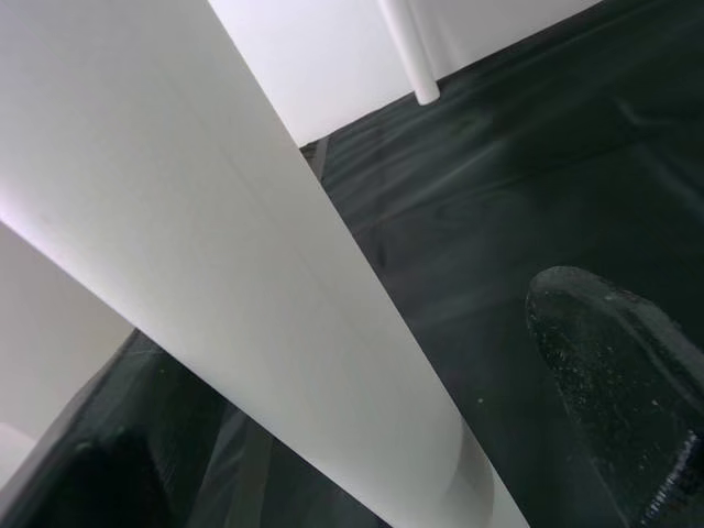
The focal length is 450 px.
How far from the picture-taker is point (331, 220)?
0.229 ft

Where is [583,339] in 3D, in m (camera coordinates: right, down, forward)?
(0.040, 0.014, 0.079)

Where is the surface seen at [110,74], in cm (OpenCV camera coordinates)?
(-2.7, -2.1, 4.9)

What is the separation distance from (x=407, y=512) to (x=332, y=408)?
0.036 m

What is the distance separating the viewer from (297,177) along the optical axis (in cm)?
6.5

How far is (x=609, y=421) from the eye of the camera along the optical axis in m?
0.073

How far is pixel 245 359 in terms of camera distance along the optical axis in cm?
6.3

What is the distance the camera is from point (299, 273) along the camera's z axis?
0.206ft

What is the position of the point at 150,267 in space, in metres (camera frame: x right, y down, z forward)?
(-0.026, 0.001, 0.057)

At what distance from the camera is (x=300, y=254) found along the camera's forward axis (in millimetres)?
63

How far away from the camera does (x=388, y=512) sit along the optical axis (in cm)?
8.9

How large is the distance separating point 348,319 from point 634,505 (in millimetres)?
51

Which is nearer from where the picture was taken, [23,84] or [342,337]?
[23,84]

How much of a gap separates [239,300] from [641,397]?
0.059m

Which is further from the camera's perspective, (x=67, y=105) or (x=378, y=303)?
(x=378, y=303)

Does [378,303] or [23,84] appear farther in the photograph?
[378,303]

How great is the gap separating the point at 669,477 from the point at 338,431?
4.7cm

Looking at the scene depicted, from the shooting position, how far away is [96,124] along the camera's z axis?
49 millimetres

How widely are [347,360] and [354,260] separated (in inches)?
0.62

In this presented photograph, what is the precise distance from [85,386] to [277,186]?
0.040 metres

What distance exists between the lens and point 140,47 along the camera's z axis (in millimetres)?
51
